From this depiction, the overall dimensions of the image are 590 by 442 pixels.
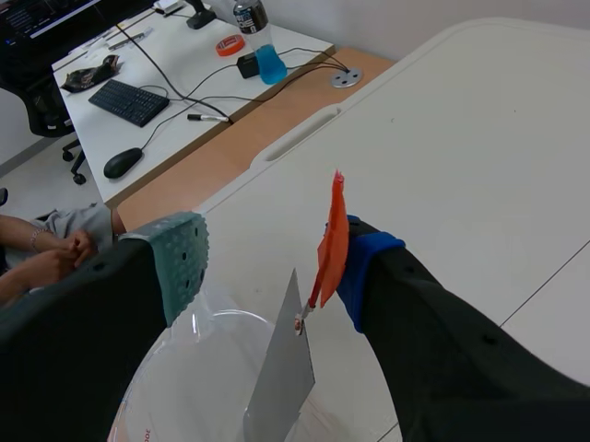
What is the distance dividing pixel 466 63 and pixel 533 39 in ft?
0.233

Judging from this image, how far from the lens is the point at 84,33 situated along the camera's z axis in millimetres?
1043

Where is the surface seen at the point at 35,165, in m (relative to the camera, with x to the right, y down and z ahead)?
(-1.953, -0.395, 2.623)

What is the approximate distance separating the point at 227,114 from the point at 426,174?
2.173ft

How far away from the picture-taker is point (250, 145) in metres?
0.785

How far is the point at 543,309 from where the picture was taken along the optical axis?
0.223 m

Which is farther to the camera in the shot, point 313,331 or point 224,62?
point 224,62

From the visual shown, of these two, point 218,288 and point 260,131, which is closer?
point 218,288

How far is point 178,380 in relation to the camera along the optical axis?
197 millimetres

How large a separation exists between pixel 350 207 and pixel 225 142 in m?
0.572

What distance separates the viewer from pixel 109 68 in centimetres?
128.8

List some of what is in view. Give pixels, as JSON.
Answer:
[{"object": "orange handle", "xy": [334, 242]}]

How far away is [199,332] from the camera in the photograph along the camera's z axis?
199 millimetres

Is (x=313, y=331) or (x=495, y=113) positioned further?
(x=495, y=113)

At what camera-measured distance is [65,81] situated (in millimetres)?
1347

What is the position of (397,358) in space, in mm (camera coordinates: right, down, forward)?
(21, 30, 76)

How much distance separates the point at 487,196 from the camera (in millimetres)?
283

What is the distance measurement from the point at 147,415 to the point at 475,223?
0.249 metres
